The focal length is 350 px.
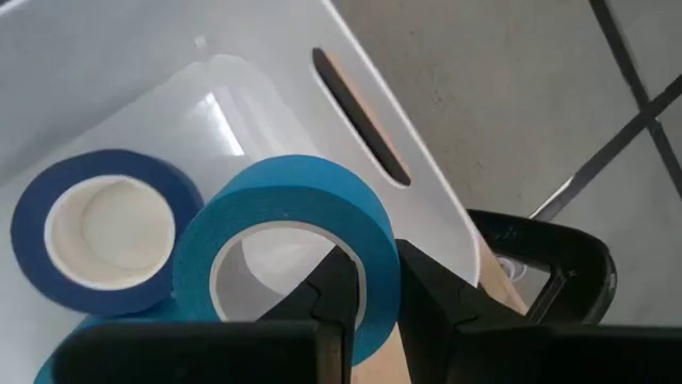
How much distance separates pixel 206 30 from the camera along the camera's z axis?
152 mm

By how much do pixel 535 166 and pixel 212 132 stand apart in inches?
51.13

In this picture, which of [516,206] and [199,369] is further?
[516,206]

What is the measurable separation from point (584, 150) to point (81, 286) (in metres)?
1.543

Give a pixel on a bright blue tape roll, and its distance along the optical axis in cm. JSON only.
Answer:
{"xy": [283, 203], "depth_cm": 8.5}

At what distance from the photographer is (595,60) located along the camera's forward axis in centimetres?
127.5

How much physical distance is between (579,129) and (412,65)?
2.324 feet

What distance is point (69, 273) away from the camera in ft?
0.403

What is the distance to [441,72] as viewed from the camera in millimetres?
1094

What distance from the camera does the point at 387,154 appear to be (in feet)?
0.408

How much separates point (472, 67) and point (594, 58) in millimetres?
537

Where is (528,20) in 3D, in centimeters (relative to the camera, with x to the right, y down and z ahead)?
(64.0, -59.0, 117.9)

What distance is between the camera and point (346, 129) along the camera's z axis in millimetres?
135

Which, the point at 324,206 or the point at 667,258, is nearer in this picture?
the point at 324,206

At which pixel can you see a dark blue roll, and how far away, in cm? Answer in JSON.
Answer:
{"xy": [96, 222], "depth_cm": 14.8}

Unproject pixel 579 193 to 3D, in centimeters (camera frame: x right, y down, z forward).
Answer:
(89.0, 0.2, 128.8)

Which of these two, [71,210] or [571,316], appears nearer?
[71,210]

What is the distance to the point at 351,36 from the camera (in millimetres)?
101

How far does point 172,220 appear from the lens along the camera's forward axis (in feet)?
0.434
